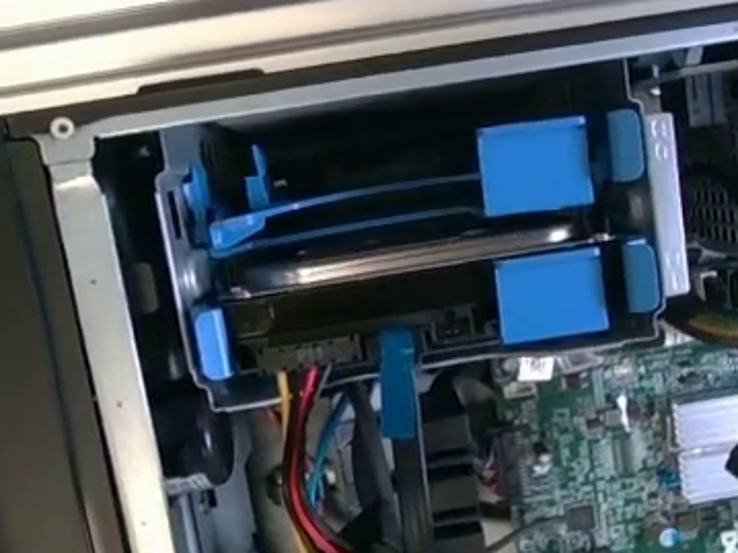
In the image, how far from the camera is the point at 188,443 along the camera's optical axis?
20.7 cm

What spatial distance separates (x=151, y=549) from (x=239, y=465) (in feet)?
0.21

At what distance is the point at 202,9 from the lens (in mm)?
344

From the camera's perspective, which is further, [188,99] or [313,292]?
[313,292]

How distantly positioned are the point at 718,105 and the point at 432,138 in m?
0.08

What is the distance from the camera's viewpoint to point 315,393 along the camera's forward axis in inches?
7.46

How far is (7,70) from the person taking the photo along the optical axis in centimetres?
34.5

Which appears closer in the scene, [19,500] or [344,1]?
[19,500]

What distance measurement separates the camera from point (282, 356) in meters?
0.19

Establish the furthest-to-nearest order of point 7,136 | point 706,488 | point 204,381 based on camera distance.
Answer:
point 706,488 → point 204,381 → point 7,136

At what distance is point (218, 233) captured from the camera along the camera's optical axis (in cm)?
20.9

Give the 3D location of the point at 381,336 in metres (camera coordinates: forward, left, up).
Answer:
(0.191, -0.003, -0.014)

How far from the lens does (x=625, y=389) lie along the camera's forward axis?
34.1 cm

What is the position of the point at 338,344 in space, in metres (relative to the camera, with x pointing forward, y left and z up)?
(0.188, 0.007, -0.016)

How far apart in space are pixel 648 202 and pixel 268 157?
0.11 m

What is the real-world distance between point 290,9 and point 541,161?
189 mm

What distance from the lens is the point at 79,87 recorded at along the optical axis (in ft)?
1.14

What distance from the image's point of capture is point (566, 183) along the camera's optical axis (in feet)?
0.64

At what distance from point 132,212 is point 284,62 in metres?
0.18

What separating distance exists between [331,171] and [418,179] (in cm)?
2.7

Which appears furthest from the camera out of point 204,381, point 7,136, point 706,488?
point 706,488

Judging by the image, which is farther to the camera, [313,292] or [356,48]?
[356,48]

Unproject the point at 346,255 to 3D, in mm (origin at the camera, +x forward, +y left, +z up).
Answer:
(206, 6, 5)
